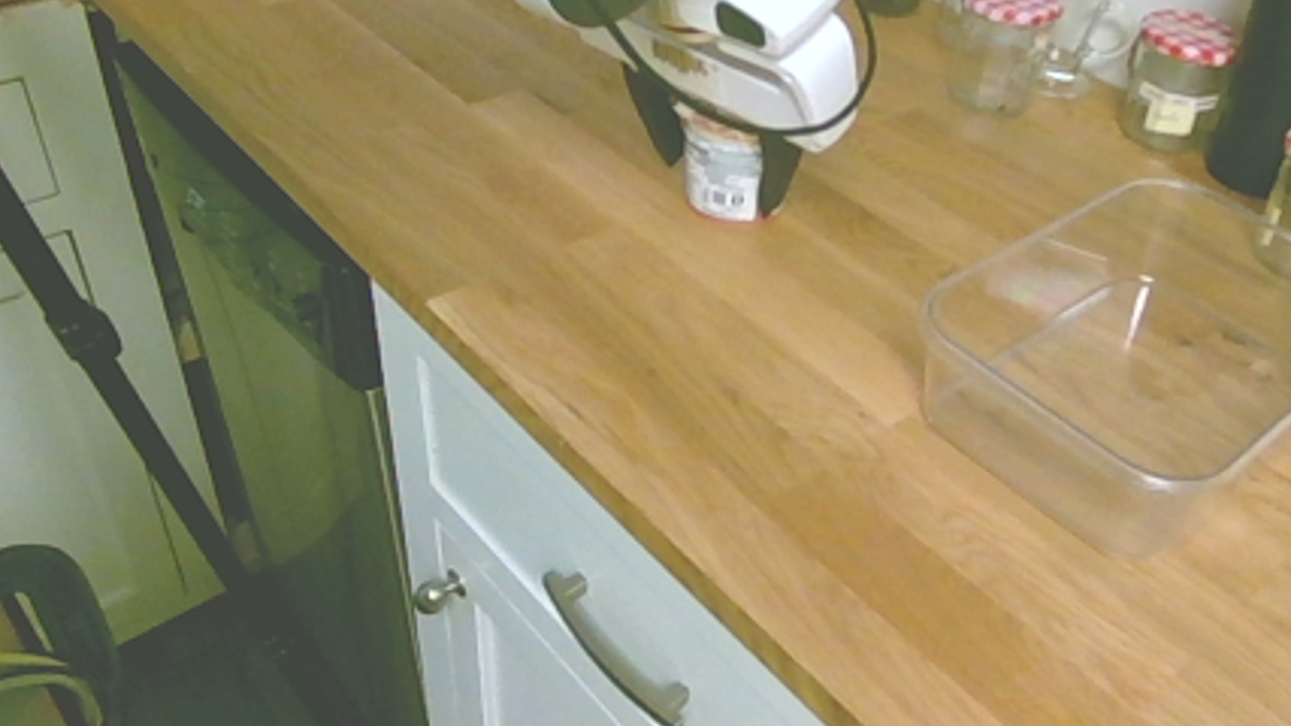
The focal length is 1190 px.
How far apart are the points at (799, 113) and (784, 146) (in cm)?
5.7
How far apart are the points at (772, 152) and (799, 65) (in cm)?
10.1
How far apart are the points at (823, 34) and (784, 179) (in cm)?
13.6
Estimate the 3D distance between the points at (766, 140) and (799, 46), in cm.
9.6
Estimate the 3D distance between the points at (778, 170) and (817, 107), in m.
0.093
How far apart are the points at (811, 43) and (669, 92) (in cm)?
16.3
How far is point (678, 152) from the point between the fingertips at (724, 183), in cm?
4.0
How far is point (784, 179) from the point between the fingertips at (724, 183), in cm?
6.5
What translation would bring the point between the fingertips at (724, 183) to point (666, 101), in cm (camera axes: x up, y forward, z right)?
5.1, -3.2, -3.7
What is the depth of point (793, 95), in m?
0.663
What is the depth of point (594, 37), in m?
0.754
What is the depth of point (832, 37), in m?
0.652
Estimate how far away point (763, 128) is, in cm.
71.9
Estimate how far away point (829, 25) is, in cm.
65.2
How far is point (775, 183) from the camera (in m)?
0.753
